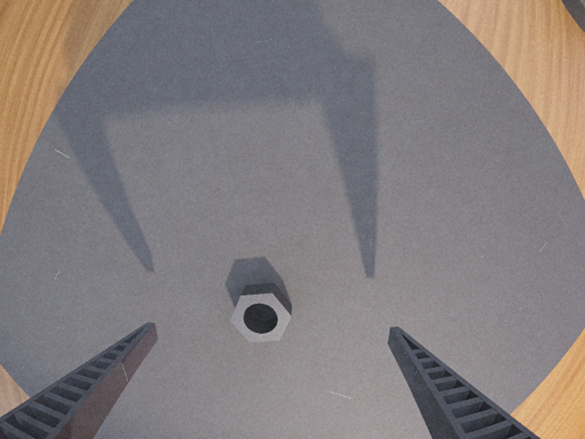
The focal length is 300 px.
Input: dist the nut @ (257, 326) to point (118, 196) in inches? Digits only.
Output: 3.9
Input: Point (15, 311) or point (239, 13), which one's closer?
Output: point (239, 13)
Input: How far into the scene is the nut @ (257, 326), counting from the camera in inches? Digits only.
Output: 5.6
